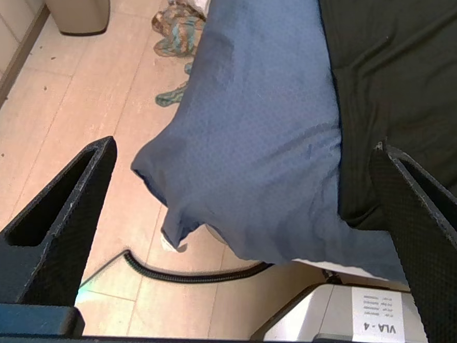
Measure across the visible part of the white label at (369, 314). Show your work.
Actual size ≈ 9.9 cm
Opposite edges: (352, 314), (402, 314)
Apparent size = 402 − 352 = 50 px
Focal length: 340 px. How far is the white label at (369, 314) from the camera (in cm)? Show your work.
Distance = focal length × actual size / apparent size = 340 × 9.9 / 50 = 67.3 cm
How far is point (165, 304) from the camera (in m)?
1.048
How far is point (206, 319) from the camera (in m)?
1.033
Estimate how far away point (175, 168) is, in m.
0.492
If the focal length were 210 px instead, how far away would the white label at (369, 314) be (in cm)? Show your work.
Distance = focal length × actual size / apparent size = 210 × 9.9 / 50 = 41.6 cm
